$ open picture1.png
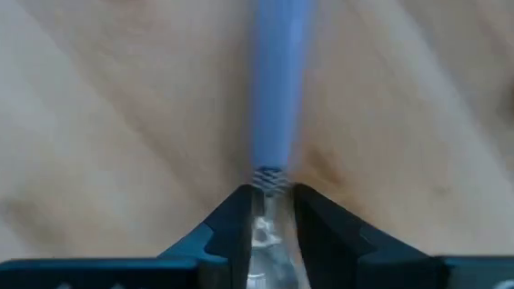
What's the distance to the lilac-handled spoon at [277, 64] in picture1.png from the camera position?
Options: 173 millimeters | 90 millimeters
90 millimeters

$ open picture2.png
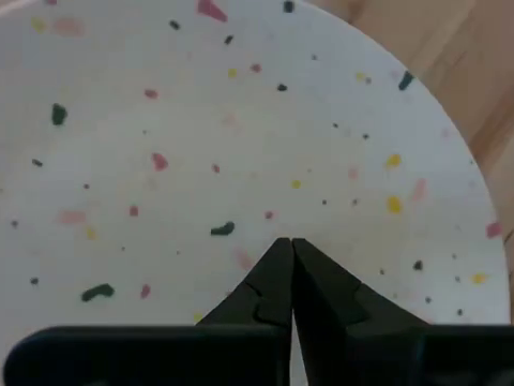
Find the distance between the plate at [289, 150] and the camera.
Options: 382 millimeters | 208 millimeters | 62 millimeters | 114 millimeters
114 millimeters

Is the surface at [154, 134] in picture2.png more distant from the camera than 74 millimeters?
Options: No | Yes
Yes

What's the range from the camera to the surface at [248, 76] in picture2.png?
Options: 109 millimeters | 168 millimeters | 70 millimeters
109 millimeters

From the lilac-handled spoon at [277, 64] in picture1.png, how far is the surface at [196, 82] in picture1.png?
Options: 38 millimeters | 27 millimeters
27 millimeters

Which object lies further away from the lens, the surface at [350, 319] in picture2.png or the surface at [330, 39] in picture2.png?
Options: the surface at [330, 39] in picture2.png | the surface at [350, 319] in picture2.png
the surface at [330, 39] in picture2.png

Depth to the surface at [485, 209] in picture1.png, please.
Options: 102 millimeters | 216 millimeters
102 millimeters

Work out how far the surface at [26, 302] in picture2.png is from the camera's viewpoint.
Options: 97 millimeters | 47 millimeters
97 millimeters

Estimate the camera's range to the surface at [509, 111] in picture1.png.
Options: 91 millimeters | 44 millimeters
91 millimeters

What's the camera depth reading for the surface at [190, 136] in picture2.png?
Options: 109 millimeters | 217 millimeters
109 millimeters

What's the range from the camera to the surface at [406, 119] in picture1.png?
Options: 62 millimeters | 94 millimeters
94 millimeters

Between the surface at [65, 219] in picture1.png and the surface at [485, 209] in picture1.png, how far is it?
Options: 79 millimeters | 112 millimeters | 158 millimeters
158 millimeters

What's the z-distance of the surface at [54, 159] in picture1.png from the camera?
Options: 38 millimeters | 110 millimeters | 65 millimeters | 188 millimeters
110 millimeters

